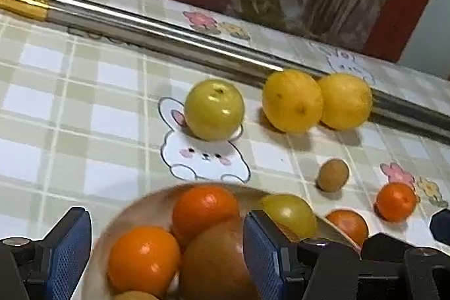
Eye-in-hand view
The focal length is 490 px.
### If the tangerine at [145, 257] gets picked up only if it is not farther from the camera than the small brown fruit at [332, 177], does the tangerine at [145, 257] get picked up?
Yes

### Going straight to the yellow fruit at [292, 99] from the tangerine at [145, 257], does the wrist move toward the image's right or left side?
Right

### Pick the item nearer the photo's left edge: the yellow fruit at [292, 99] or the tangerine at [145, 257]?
The tangerine

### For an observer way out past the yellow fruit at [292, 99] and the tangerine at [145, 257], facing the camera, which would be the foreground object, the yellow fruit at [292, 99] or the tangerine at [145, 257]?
The yellow fruit

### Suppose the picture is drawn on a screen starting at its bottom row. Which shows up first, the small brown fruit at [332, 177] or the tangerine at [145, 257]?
The tangerine

